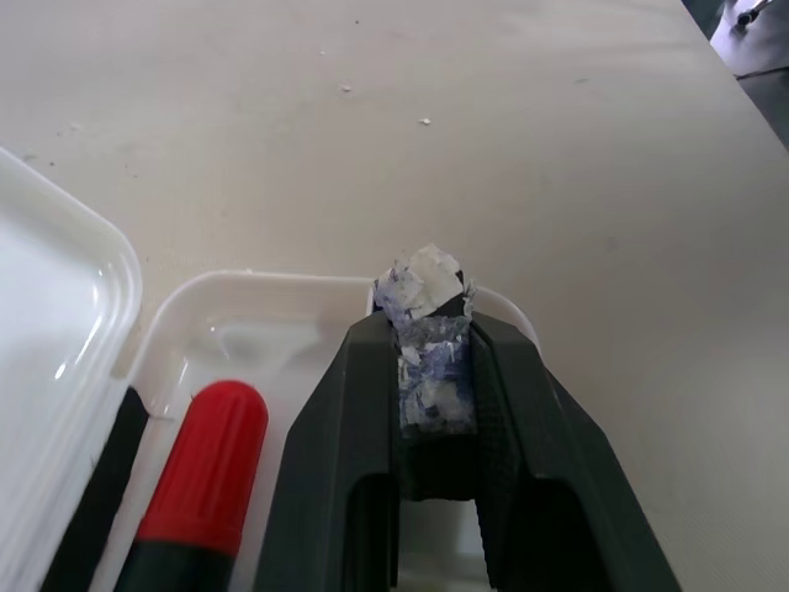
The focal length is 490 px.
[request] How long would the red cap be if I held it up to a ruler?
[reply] 34 mm end to end.
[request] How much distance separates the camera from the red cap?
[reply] Close to 101 mm.
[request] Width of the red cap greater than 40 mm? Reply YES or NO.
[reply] NO
